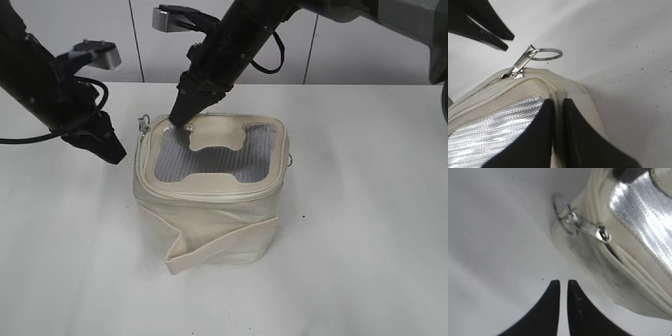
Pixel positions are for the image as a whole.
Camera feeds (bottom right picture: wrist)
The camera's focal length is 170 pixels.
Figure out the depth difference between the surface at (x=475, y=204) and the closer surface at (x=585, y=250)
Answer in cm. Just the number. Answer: 8.0
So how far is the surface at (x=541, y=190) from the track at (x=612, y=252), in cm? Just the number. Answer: 16.1
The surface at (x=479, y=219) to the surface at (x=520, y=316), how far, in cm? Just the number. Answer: 13.2
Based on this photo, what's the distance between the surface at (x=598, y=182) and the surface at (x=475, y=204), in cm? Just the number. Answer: 16.9
